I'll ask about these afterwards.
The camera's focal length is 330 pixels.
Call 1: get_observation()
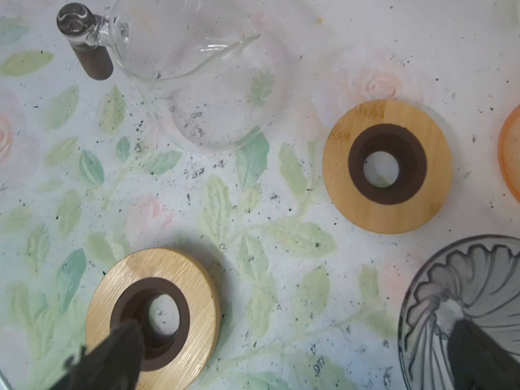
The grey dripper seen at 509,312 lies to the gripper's right.
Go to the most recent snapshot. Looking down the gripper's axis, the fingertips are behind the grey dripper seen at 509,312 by 79 millimeters.
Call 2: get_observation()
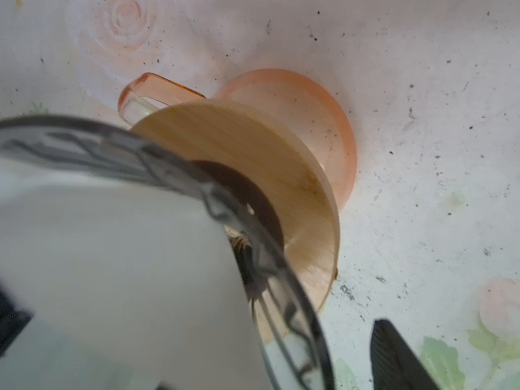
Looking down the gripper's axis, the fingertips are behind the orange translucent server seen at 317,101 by 135 millimeters.
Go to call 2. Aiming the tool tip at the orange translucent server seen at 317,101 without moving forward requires 16 millimeters to the right and 21 millimeters up.
